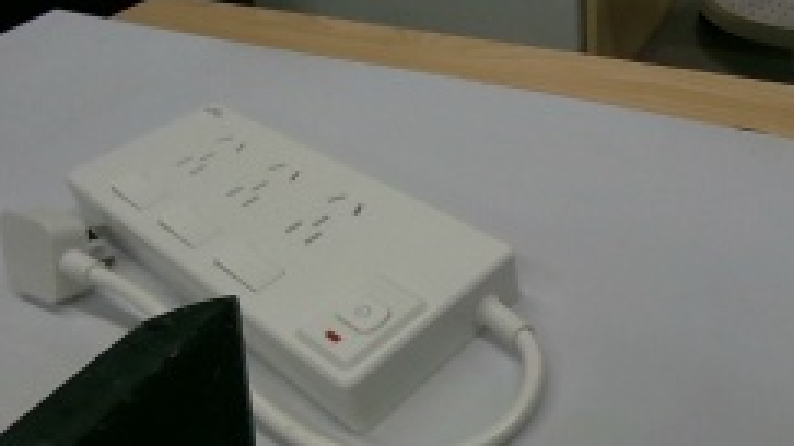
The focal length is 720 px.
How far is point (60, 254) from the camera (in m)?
0.289
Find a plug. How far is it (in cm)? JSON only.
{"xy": [44, 234], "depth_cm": 28.6}
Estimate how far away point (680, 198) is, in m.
0.326
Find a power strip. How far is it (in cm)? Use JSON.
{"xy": [359, 273], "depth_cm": 26.5}
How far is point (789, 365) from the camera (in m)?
0.248
